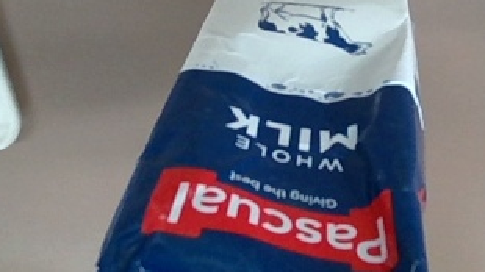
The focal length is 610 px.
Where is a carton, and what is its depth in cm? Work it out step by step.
Position in the image: (294, 189)
Edge pixels: (111, 221), (423, 221)
Apparent size = 423 − 111 = 312 px
Physical size ≈ 6.7 cm
Distance from the camera = focal length × physical size ÷ apparent size = 610 × 6.7 ÷ 312 = 13.1 cm
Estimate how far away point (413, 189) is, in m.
0.14
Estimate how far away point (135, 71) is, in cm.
45.8
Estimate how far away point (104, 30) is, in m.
0.44
